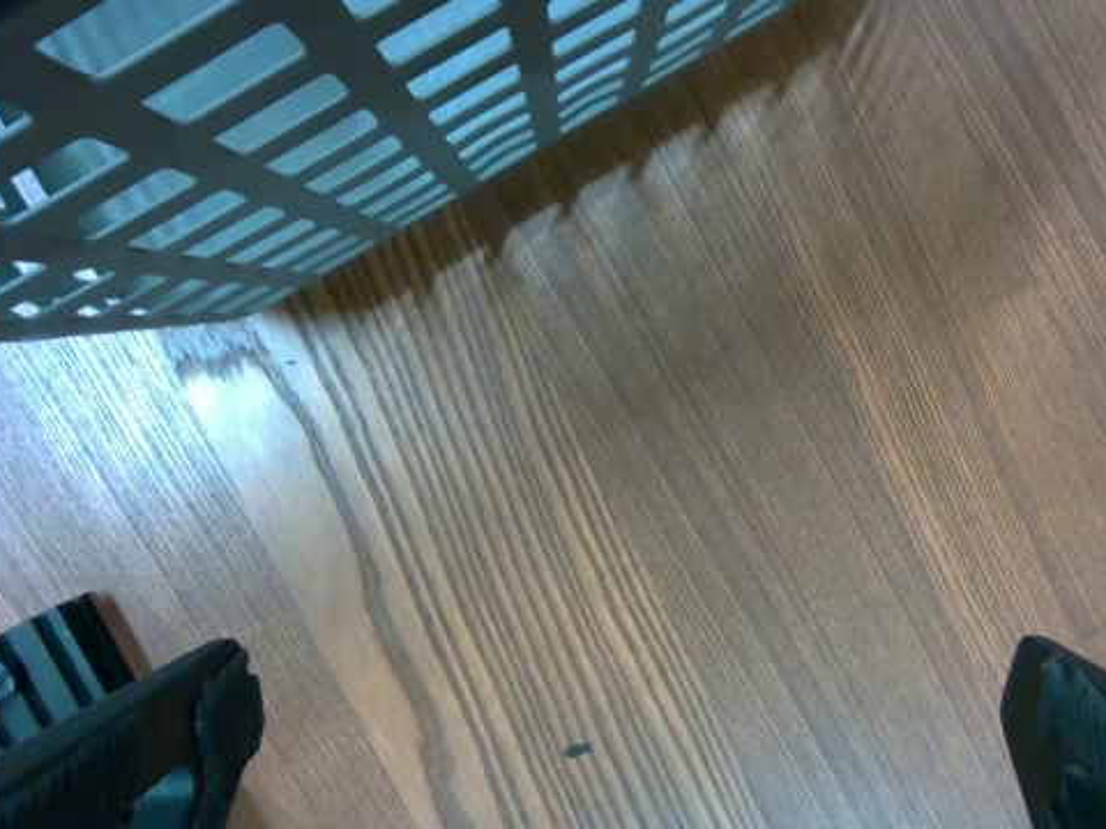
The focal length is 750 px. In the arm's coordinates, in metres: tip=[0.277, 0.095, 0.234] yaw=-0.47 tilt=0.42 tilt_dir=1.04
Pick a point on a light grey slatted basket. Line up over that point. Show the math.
Light grey slatted basket: at (167, 150)
Going straight down, the gripper lands at: (616, 473)
Offset right in the picture ≈ -0.085 m
Offset up in the picture ≈ 0.081 m
Picture right, in the arm's axes = (cos(yaw), sin(yaw)) = (cos(-0.47), sin(-0.47)) = (0.892, -0.453)
Picture up, in the arm's axes = (-sin(yaw), cos(yaw)) = (0.453, 0.892)
Move = offset right × picture right + offset up × picture up = -0.085 × (0.892, -0.453) + 0.081 × (0.453, 0.892) = (-0.039, 0.111) m
Goal = tip + move = (0.277, 0.095) + (-0.039, 0.111) = (0.238, 0.206) m
Distance to move = √((-0.039)² + 0.111²) = 0.118 m
Lined up already (within 0.02 m)? 0.118 ≥ 0.02, so no
